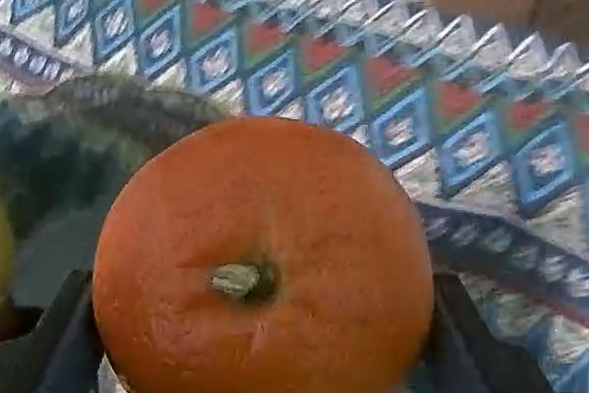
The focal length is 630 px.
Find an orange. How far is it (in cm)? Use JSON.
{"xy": [262, 290], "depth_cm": 9.1}
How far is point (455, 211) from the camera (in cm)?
25.5
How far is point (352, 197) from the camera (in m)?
0.10
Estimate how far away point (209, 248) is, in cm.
9.4
